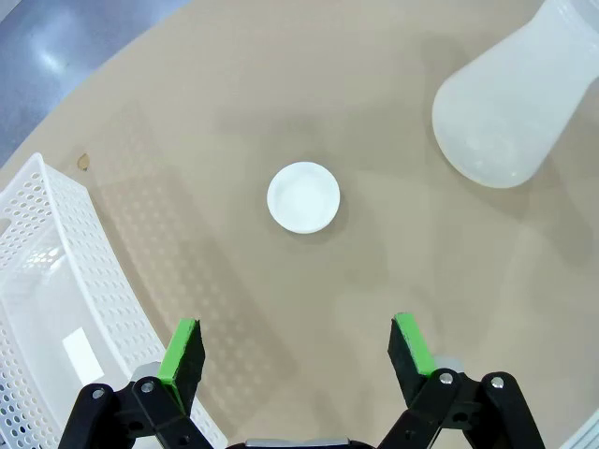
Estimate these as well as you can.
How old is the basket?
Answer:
Can't tell from the photo
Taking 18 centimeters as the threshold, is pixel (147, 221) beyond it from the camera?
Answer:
yep
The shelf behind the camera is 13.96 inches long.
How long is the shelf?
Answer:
The shelf is 13.96 inches long.
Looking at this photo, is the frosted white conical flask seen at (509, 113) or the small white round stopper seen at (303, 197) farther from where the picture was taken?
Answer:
the small white round stopper
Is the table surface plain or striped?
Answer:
Plain
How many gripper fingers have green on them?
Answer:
Two gripper fingers have green on them.
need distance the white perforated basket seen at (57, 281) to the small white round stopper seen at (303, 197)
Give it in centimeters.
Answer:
~25.2 centimeters
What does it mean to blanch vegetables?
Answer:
Boil briefly, then chill quickly
